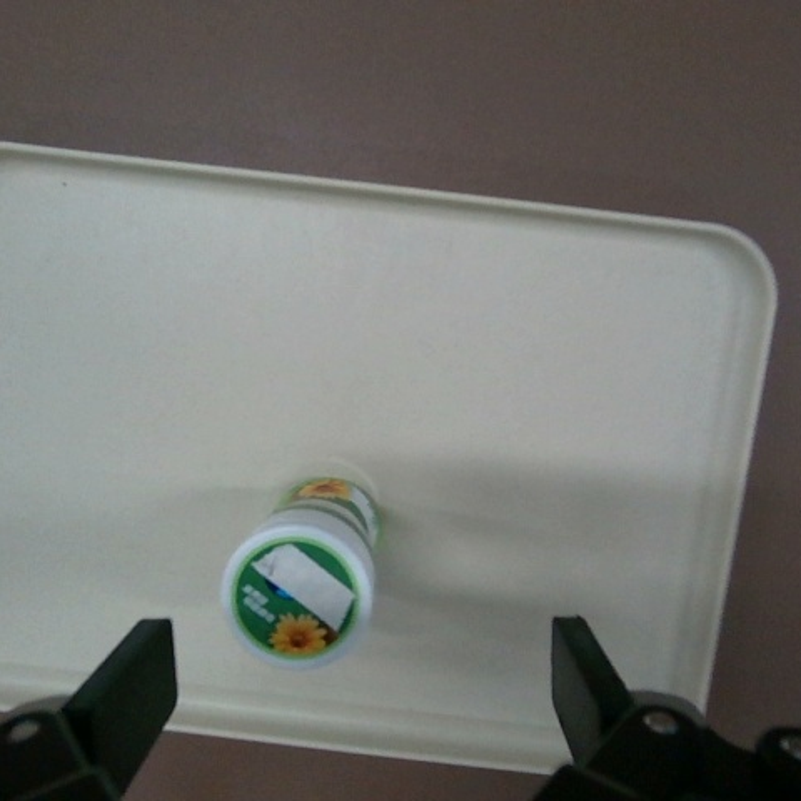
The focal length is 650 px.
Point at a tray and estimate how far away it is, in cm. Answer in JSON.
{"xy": [162, 341], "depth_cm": 30.0}
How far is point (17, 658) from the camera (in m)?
0.315
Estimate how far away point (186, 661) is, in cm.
31.5
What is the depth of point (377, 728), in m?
0.317
